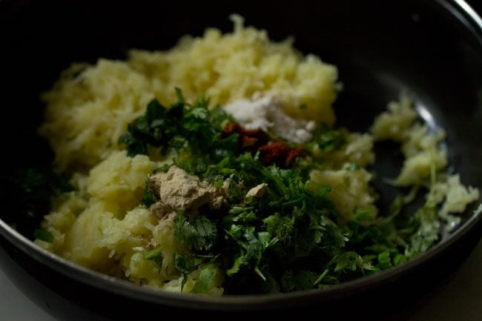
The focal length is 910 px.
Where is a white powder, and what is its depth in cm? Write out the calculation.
Position in the image: (271, 118)
Edge pixels: (228, 104), (312, 134)
Size in the image = √((312 - 228)² + (134 - 104)²) = 89 px
Physical size ≈ 3.6 cm
Depth = focal length × physical size / size in the image = 910 × 3.6 / 89 = 36.8 cm
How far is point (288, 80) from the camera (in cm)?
38.7
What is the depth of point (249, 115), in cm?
36.0
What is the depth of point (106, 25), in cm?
41.4
